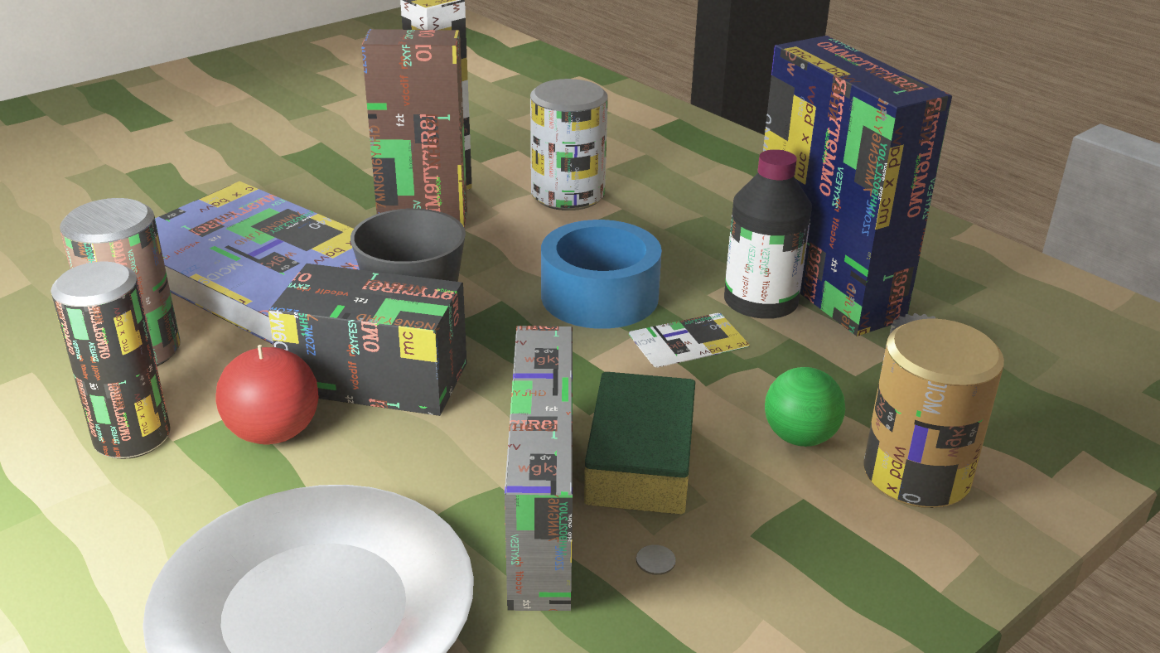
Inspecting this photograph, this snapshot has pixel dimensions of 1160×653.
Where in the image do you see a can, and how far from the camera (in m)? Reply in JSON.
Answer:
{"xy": [568, 143], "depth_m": 1.097}

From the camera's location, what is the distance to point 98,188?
3.820 feet

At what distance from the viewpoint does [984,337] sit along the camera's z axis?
764 millimetres

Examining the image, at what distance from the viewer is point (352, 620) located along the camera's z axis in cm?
69.1

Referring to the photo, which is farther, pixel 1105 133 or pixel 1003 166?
pixel 1003 166

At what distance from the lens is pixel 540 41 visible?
1.541m

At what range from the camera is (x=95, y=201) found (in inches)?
34.58

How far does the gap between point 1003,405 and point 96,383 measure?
0.655 m

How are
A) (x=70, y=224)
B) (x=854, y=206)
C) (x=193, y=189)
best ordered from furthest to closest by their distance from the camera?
(x=193, y=189), (x=854, y=206), (x=70, y=224)

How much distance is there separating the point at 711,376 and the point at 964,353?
0.717 feet

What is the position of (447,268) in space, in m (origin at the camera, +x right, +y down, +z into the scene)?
(-0.105, -0.046, 0.920)

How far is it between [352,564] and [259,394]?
0.470ft

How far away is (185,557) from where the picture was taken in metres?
0.715

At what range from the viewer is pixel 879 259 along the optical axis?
92.6cm

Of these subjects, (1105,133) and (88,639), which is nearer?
(88,639)

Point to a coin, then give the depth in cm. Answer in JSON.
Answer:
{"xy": [655, 559], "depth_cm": 74.0}

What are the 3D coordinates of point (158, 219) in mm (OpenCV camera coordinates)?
(-382, -97, 1055)

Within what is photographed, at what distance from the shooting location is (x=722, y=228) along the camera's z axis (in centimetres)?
111.5

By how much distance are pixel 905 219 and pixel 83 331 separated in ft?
1.993
